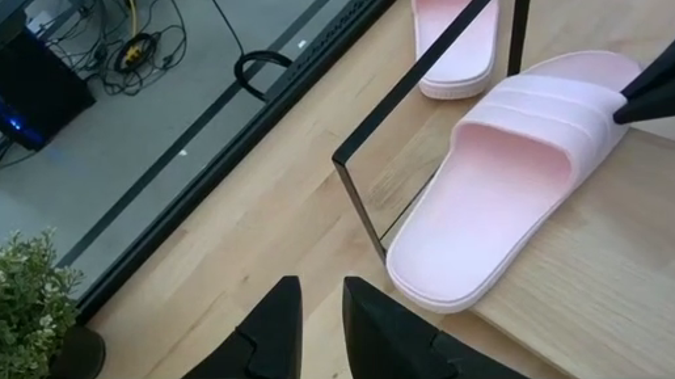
Along the gripper's axis, how far is the pink slide at (538, 134) ahead of the jaws? Answer in centimeters. Round it. Answer: 20 cm
How much left-right adjustment before the fingers are lined up with the pink slide at (538, 134)? Answer in centimeters. Round it. Answer: 17 cm to the right
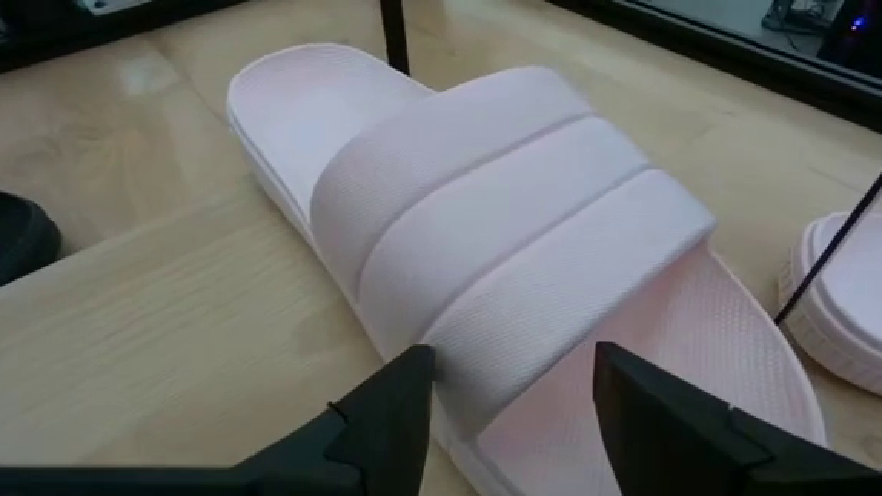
Along the gripper's axis, how far is the pink slide at (500, 229) ahead of the jaws? Answer in centimeters. Round it. Answer: 2 cm
